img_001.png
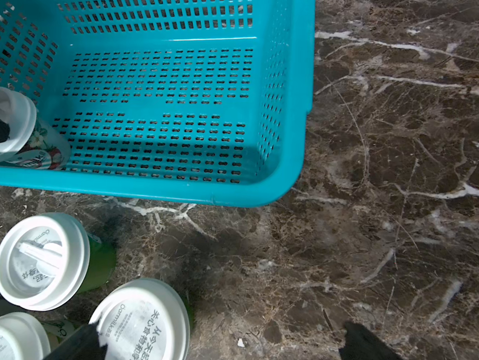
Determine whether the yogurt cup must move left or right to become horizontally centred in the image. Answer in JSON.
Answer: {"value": "right"}
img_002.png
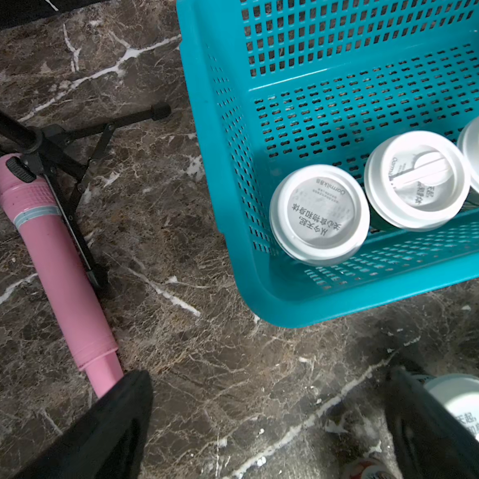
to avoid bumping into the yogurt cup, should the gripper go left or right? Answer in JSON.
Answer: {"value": "left"}
